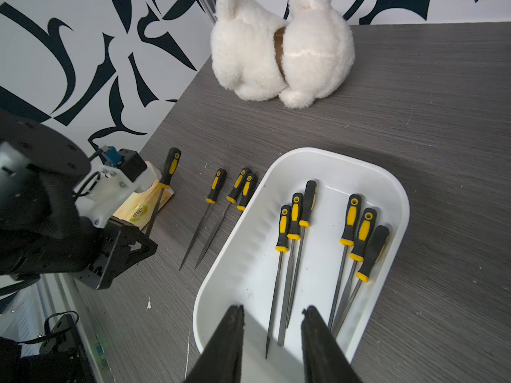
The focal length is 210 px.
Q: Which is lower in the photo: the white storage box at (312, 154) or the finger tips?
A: The finger tips
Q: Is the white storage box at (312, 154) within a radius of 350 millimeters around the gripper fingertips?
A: Yes
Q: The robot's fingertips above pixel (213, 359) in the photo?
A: Yes
